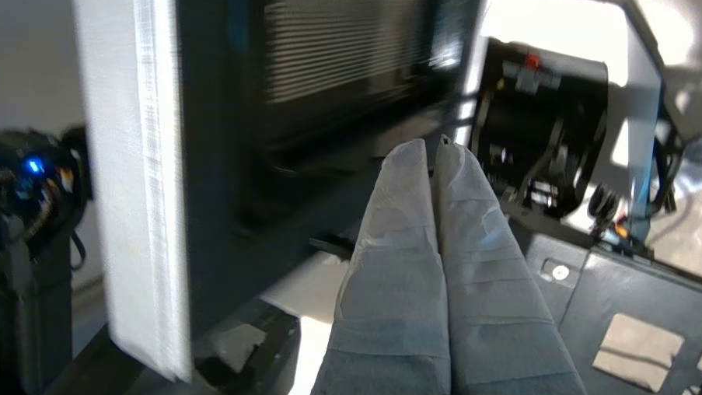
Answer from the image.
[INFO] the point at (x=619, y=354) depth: 38.8 cm
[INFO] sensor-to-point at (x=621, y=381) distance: 39.0 cm
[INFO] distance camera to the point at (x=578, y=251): 39.1 cm
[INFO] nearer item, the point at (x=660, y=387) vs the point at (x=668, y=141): the point at (x=660, y=387)
